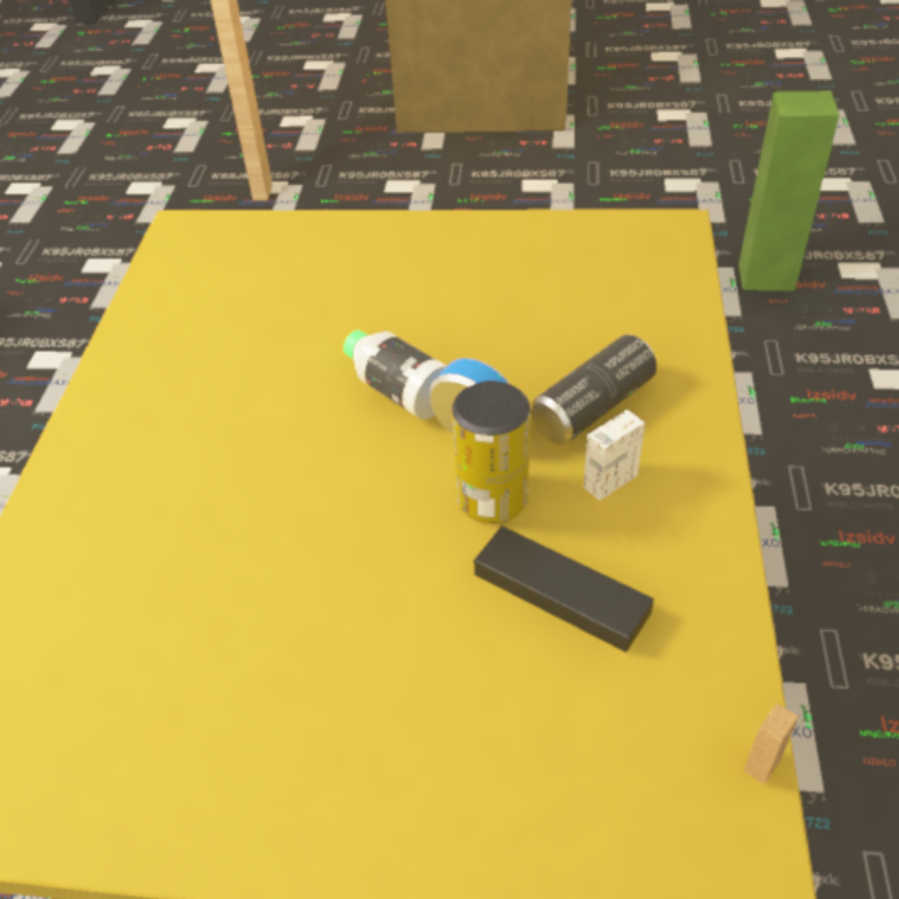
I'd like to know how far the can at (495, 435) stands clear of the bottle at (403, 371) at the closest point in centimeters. 8.7
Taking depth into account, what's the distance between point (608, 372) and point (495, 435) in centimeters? 19.5
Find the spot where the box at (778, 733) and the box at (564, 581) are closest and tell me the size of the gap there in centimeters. 11.9
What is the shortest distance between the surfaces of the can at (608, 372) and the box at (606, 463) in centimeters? 4.0
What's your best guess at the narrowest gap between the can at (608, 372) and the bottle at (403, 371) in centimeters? 8.5
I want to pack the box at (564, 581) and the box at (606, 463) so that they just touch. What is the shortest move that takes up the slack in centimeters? 8.7
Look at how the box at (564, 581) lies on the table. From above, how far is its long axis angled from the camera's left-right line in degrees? 34
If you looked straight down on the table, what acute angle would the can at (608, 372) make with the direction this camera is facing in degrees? 49
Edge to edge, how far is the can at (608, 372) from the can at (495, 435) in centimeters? 5.6
